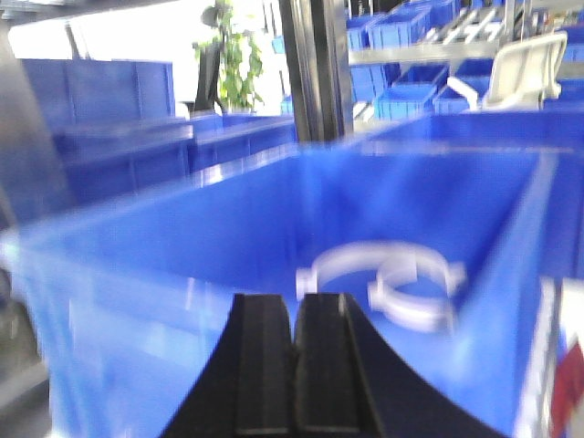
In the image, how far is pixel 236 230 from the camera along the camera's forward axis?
53.0cm

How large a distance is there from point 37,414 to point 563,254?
56.2cm

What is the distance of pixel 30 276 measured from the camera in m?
0.290

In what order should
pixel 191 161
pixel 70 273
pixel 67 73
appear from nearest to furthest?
pixel 70 273 → pixel 191 161 → pixel 67 73

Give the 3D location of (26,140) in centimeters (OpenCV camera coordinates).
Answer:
(-22.9, -5.5, 39.2)

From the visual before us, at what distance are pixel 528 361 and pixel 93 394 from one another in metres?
0.357

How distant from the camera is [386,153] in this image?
58.5cm

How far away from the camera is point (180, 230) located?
45.2 cm

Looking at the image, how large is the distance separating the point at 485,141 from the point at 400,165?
1.525ft

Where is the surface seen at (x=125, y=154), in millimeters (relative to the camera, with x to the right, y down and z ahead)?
(-234, -71, 641)

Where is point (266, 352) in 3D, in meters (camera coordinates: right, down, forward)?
(-0.005, 0.030, 0.090)

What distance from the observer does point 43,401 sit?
384mm

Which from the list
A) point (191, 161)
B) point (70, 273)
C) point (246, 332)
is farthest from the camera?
point (191, 161)

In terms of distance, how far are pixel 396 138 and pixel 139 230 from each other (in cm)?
56.9

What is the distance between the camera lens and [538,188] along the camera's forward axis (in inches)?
14.06

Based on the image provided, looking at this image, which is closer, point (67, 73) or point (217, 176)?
point (217, 176)

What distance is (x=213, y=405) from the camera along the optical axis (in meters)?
0.074

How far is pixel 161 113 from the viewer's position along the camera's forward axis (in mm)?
1276

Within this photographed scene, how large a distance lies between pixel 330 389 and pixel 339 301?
31 millimetres

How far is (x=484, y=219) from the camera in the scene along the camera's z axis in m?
0.533

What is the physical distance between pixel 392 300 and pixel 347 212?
0.170 metres

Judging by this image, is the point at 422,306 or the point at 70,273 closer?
the point at 70,273

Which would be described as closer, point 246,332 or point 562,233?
point 246,332
